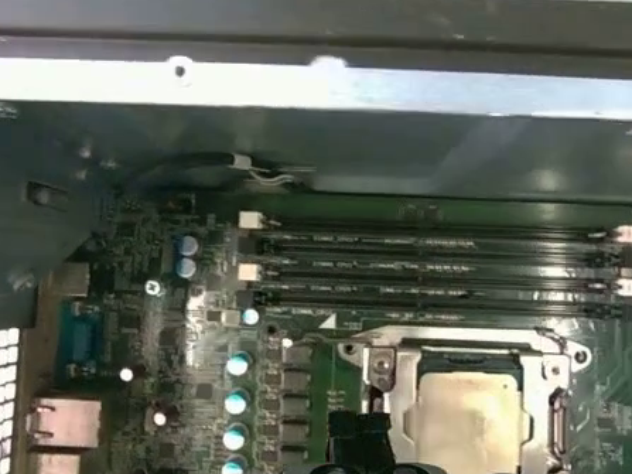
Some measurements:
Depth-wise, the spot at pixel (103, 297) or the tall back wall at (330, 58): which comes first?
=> the tall back wall at (330, 58)
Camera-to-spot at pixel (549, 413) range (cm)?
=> 22.0 centimeters
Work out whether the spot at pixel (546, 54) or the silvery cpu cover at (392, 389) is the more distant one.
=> the silvery cpu cover at (392, 389)
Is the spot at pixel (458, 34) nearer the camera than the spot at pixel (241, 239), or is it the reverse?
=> the spot at pixel (458, 34)
